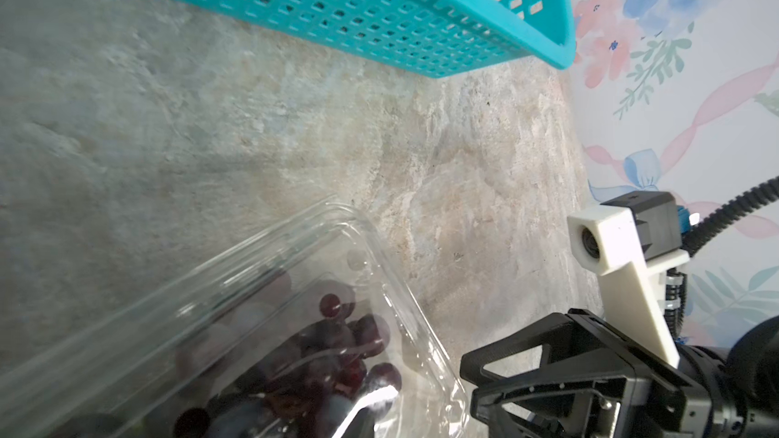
Q: how should u move the fingers to reach the teal perforated plastic basket @ (x=437, y=20) (side, height, depth)
No need to be exact.
A: Relative to the gripper's fingertips, the teal perforated plastic basket @ (x=437, y=20) is positioned 0 cm right, 11 cm up and 14 cm forward.
